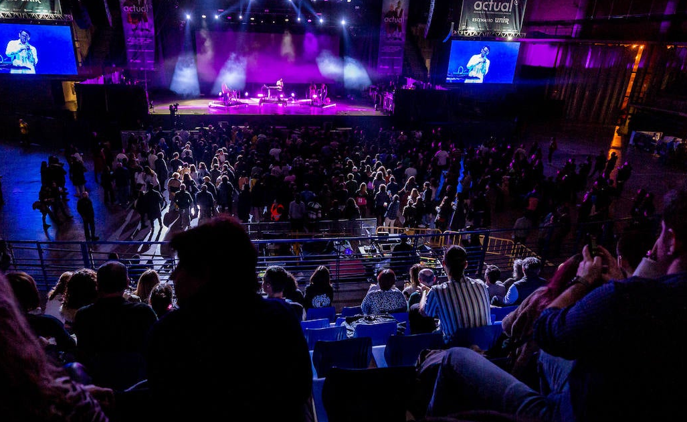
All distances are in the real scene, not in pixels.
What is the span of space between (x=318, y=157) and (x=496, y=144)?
9300 mm

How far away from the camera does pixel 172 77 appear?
925 inches

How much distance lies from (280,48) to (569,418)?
2652 centimetres

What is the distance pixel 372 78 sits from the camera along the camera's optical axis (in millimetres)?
26004

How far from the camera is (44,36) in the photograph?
41.1 feet

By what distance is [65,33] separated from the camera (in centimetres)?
1248

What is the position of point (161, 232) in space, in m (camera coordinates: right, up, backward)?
(-4.27, -0.49, -9.10)

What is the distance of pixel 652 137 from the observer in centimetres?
1967

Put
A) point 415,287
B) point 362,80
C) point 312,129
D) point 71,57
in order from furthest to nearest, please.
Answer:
point 362,80, point 312,129, point 71,57, point 415,287

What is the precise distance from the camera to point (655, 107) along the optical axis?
20496 mm

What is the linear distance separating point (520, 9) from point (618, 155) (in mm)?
8339

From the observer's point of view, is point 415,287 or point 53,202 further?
point 53,202

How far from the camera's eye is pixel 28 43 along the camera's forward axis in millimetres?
12567

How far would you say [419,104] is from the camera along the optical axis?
64.7 ft

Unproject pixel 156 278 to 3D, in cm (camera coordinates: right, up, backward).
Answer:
(-195, -70, -405)

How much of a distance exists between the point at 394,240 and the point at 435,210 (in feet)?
7.38

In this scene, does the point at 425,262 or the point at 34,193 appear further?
the point at 34,193

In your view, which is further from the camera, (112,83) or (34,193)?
(112,83)

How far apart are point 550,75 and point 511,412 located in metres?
26.8

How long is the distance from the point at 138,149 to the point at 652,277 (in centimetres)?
1376

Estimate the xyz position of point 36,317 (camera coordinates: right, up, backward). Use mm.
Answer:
(-1968, -679, -2447)

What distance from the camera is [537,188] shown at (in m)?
10.3

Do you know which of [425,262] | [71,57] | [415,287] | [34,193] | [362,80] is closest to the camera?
[415,287]
